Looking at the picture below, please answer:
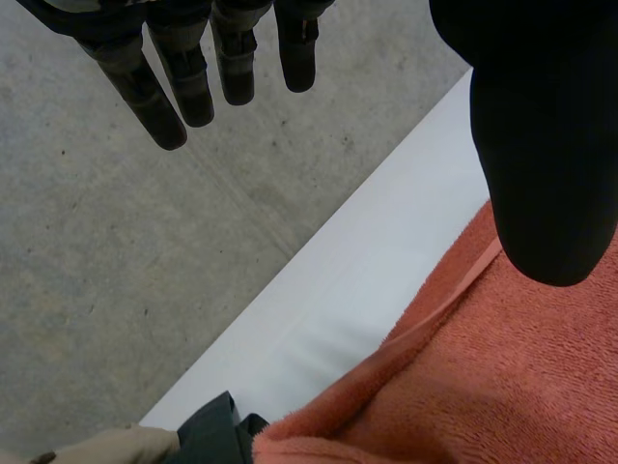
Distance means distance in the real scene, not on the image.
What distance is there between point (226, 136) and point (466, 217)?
36.7 centimetres

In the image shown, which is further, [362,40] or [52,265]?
[362,40]

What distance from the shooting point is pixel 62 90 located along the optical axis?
1.547 feet

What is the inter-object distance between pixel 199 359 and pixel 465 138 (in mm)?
482

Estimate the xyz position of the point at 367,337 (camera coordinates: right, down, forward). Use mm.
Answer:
(48, 86, 318)

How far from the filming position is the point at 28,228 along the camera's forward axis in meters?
0.454

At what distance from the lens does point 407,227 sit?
1.402 ft

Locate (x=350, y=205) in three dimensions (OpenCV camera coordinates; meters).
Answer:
(0.066, -0.049, 0.627)

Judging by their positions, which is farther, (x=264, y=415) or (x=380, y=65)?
(x=380, y=65)

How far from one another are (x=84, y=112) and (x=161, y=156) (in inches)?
4.14

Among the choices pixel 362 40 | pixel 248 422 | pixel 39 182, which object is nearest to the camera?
pixel 248 422

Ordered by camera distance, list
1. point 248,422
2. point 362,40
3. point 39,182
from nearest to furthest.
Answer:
point 248,422 < point 39,182 < point 362,40

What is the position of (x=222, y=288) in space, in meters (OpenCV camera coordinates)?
(-0.130, 0.079, 0.562)

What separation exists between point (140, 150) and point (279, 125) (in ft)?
0.701

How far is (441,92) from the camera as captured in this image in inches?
30.38

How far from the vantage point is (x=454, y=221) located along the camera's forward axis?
0.375 meters

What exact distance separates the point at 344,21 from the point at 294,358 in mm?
585

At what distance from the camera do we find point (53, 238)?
0.466 meters

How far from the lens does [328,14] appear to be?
2.142ft

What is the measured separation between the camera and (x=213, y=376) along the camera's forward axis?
45.6 centimetres

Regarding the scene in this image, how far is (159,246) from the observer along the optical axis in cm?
52.3

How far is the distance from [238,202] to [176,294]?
0.526 ft

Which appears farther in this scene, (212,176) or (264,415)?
(212,176)
